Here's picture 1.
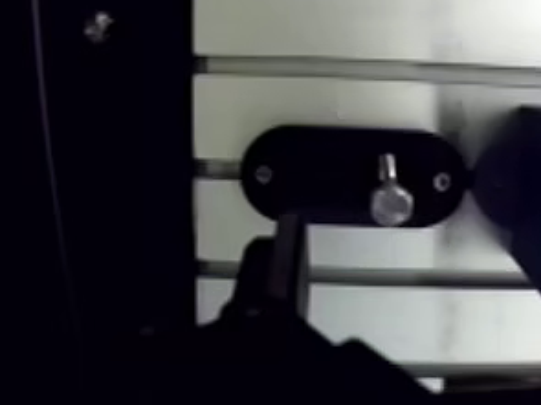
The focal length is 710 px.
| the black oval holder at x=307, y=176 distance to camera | 12.6 inches |
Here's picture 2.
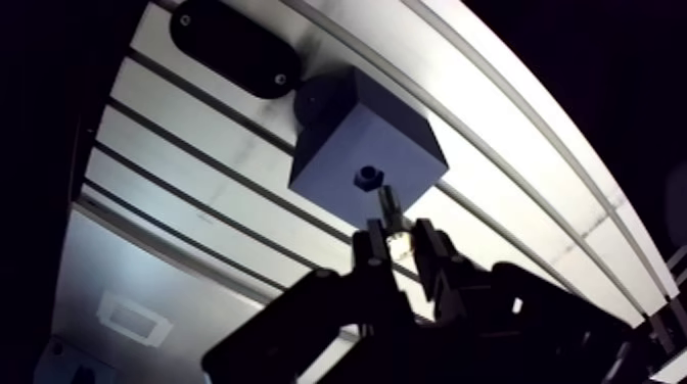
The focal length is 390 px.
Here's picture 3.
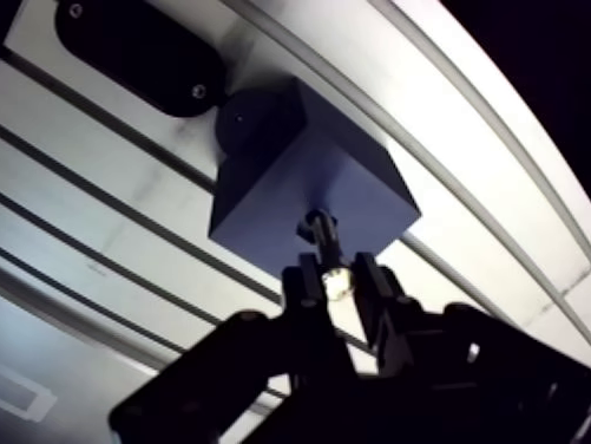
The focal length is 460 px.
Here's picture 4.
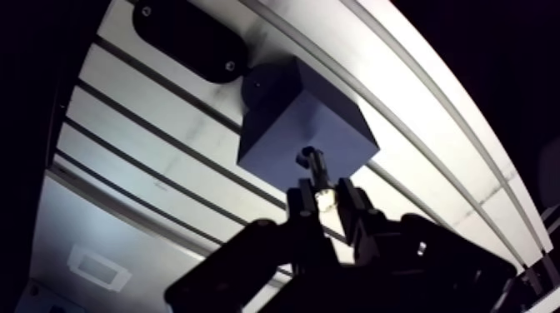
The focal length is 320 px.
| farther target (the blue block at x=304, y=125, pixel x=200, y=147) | pixel x=200, y=147 |
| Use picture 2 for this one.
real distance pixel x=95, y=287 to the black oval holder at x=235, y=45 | 14.0 inches |
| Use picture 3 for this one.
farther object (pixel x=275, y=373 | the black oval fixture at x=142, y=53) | the black oval fixture at x=142, y=53 |
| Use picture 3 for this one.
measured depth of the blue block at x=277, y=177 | 7.8 inches |
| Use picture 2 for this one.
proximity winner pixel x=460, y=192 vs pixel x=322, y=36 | pixel x=322, y=36 |
